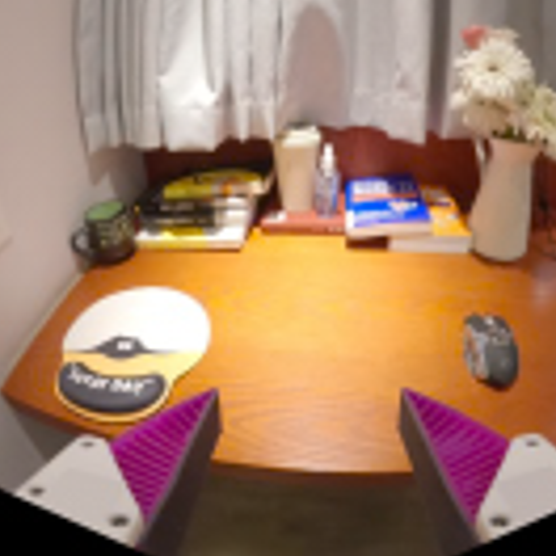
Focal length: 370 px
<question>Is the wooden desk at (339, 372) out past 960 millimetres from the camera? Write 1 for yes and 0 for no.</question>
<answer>0</answer>
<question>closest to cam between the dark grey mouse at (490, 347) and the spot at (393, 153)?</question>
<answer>the dark grey mouse at (490, 347)</answer>
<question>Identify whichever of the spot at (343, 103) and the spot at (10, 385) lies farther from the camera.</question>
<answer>the spot at (343, 103)</answer>
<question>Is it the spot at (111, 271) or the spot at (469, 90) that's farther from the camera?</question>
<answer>the spot at (111, 271)</answer>
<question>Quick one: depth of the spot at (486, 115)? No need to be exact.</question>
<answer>approximately 442 millimetres</answer>
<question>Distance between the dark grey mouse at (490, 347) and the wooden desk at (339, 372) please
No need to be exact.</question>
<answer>approximately 185 millimetres</answer>
